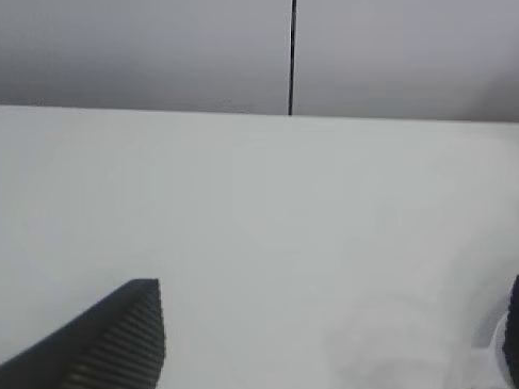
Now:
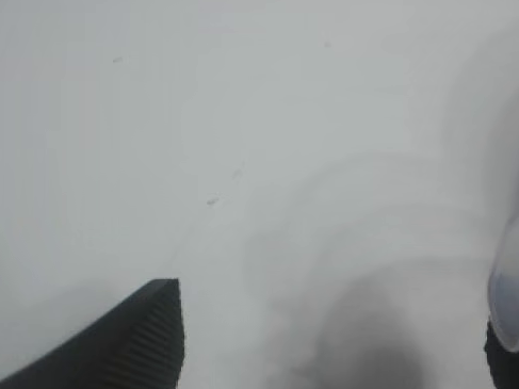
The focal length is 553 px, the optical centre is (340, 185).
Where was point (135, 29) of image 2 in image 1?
[273, 180]
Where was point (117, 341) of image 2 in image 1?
on the gripper
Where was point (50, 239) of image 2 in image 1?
[221, 305]
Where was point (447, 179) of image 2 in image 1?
[442, 318]
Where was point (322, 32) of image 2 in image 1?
[384, 207]
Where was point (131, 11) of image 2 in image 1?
[271, 166]
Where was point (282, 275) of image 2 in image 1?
[344, 353]
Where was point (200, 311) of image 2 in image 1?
[299, 363]
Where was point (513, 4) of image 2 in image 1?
[501, 215]
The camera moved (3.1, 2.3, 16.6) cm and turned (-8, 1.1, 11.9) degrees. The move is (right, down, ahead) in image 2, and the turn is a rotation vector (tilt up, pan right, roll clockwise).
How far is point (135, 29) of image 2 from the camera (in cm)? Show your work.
Same point in image 1: (273, 180)
Lens distortion: small
Without the rotation = (273, 180) rotated by (8, -1.1, -11.9) degrees = (254, 118)
Disparity in x = 254 - 135 = 119 px
Pixels from centre = 254 - 340 = -86 px
Depth = (focal length × move right - pixels from centre × move ahead) / disparity = (553 × 3.1 - (-86) × 16.6) / 119 = (1714.3 - (-1427.6)) / 119 = 3141.9 / 119 = 26.4 cm
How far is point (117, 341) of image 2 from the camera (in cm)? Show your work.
Same point in image 1: it moves with the camera, so can't triangulate
Depth by eye ≈ 9.2 cm
